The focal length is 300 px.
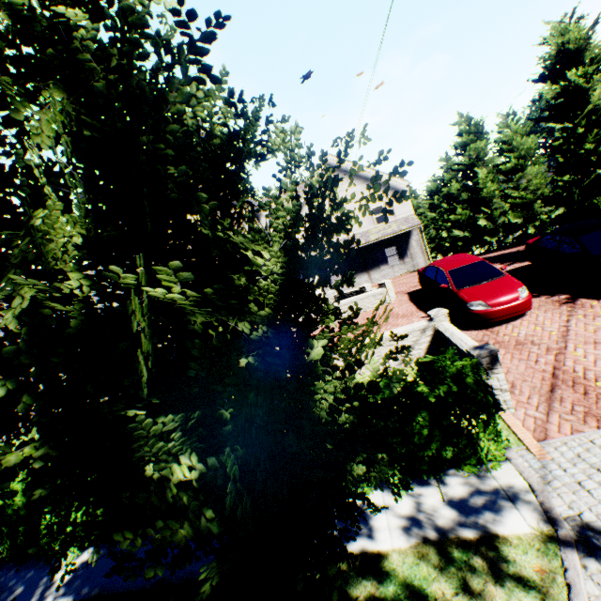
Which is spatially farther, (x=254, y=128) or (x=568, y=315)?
(x=568, y=315)

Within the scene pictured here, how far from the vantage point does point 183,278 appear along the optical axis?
1.21 m

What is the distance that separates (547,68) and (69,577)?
24804 mm

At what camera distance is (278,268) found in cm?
225

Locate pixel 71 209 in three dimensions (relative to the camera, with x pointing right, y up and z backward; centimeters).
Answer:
(-162, 64, -213)

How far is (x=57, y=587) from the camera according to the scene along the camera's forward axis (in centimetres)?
203

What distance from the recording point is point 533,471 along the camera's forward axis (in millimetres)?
4559

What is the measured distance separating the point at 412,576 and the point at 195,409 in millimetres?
3625

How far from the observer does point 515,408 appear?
595 centimetres

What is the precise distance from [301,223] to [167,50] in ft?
4.80

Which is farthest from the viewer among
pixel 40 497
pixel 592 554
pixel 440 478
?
pixel 40 497

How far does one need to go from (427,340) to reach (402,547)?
5401mm

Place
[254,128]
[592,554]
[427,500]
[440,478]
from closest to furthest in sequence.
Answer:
[254,128]
[592,554]
[427,500]
[440,478]

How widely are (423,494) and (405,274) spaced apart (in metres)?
20.4

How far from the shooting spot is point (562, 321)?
26.7 feet

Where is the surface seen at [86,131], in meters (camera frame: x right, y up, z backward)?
(-1.08, 0.85, -1.51)

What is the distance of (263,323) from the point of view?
1.90m

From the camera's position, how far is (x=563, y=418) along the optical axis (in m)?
5.38

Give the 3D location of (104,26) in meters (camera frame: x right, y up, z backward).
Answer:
(-0.96, 1.34, -1.48)

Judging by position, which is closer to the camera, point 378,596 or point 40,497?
point 378,596

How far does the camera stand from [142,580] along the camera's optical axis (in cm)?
492

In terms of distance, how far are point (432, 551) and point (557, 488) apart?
1.99 m

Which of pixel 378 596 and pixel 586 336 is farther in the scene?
pixel 586 336
